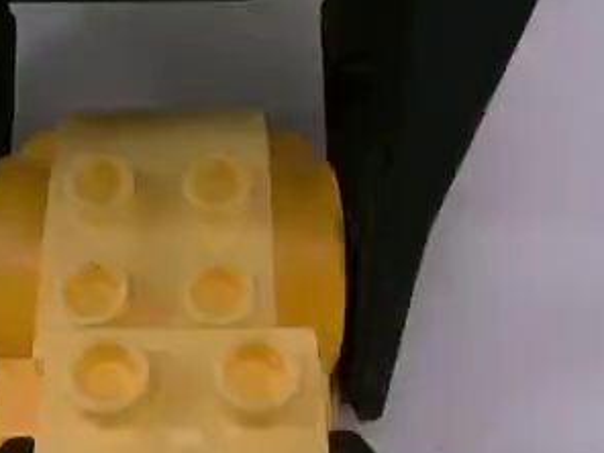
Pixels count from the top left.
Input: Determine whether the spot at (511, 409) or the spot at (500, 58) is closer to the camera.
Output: spot at (500, 58)
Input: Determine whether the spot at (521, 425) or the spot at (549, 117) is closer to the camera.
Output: spot at (521, 425)
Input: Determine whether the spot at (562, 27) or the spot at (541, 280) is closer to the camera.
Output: spot at (541, 280)
